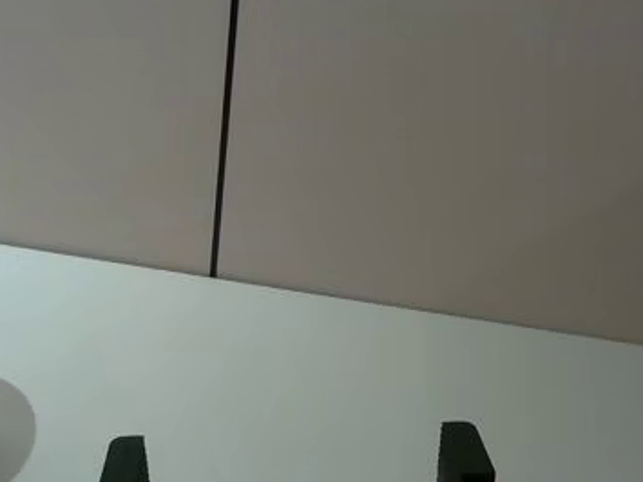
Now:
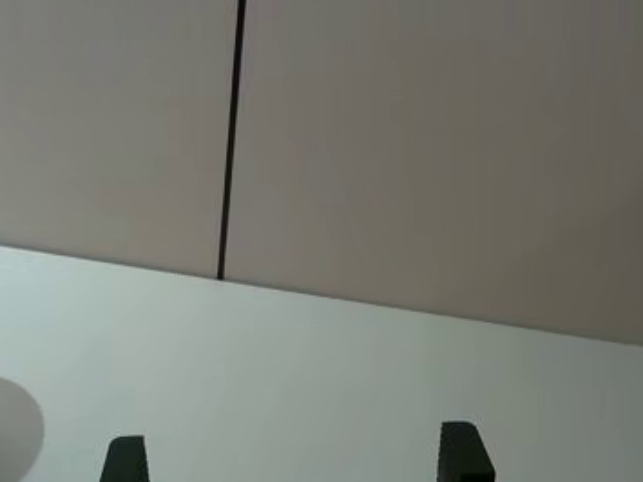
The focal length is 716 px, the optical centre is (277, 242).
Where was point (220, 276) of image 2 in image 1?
[212, 273]
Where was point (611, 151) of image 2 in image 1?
[604, 148]
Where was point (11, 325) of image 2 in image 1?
[3, 322]
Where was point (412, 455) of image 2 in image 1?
[405, 453]
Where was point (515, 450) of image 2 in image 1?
[508, 447]
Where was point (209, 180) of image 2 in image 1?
[202, 177]
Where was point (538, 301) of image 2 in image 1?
[532, 299]
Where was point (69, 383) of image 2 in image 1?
[61, 381]
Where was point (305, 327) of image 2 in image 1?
[298, 324]
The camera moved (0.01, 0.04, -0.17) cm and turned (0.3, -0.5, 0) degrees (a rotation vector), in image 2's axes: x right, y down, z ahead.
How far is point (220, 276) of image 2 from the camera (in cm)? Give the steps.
Match in image 1: (212, 273)
Lens distortion: small
Without the rotation = (212, 273) rotated by (-0.3, 0.5, 0) degrees = (218, 277)
Parallax in x = 218 - 220 = -2 px, too small to triangulate
Estimated depth ≈ 49.1 cm
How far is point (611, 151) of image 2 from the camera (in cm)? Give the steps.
Match in image 1: (604, 148)
Lens distortion: small
Without the rotation = (604, 148) rotated by (-0.3, 0.5, 0) degrees = (611, 151)
Parallax in x = 611 - 611 = 0 px, too small to triangulate
Estimated depth ≈ 39.9 cm
